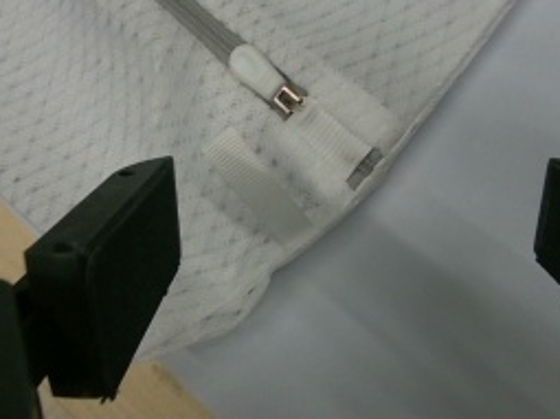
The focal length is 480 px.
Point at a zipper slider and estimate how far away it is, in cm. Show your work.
Location: (253, 69)
Edges: (234, 50), (296, 109)
Span in the image = √((296 − 234)² + (109 − 50)²) = 86 px
Actual span ≈ 2.8 cm
Depth = focal length × actual span ÷ span in the image = 480 × 2.8 ÷ 86 = 15.6 cm
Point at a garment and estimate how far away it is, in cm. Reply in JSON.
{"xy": [56, 77], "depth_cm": 17.0}
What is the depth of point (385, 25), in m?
0.15
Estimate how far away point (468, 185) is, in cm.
14.1
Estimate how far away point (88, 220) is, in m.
0.07
